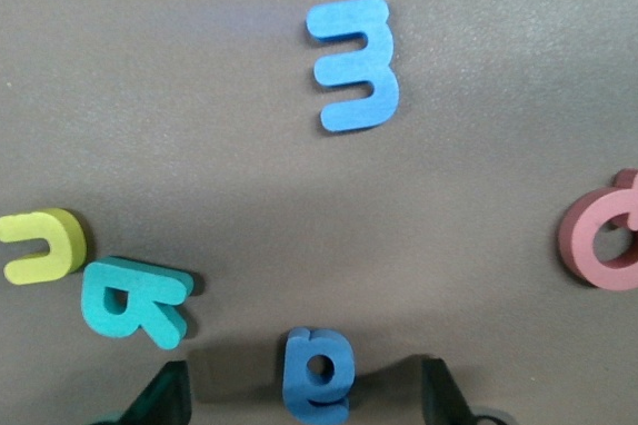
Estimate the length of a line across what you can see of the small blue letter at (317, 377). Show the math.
Actual size: about 2.4 cm
Edge pixels: (283, 375), (354, 380)
Size in pixels = sqrt((354 - 283)^2 + (380 - 375)^2) = 71 px
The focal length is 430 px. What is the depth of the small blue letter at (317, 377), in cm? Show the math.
Distance from the camera = focal length * actual size / size in pixels = 430 * 2.4 / 71 = 14.5 cm
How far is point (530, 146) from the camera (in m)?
0.14
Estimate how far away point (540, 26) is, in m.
0.13
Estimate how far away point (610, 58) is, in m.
0.13
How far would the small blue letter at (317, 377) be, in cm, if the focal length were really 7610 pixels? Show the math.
Distance from the camera = focal length * actual size / size in pixels = 7610 * 2.4 / 71 = 257.2 cm
